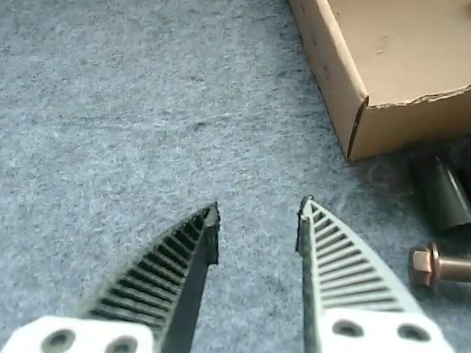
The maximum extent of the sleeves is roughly 3 cm.
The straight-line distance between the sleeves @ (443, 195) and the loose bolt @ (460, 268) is 3 cm.
